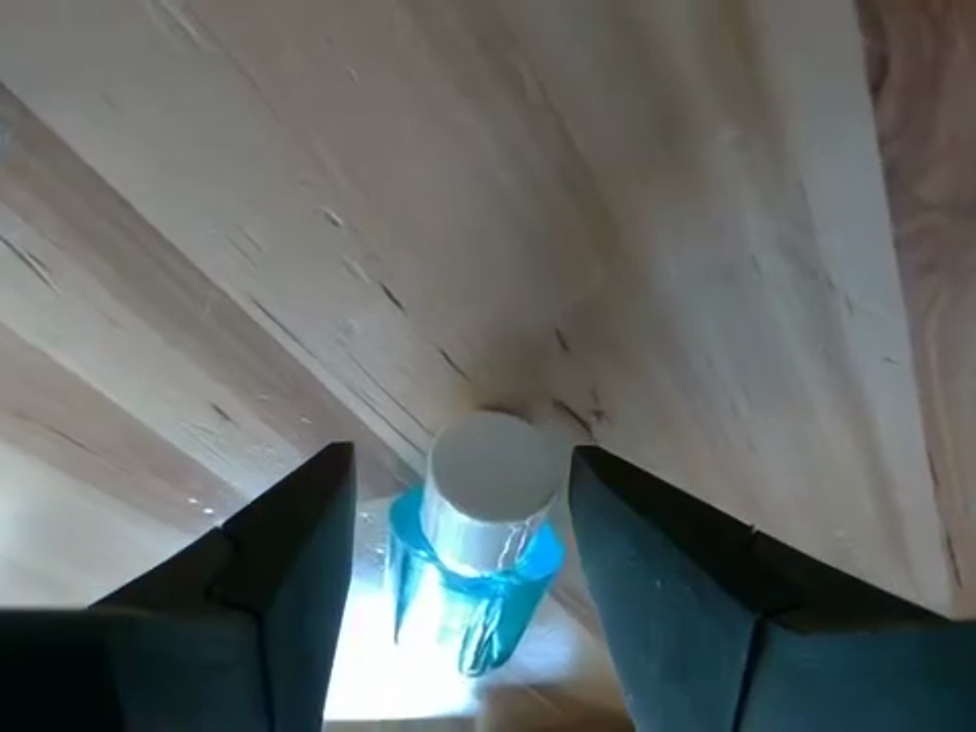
Is the separation between the blue bottle at 484,497 and the tool tip below 0.98 inches?
Yep.

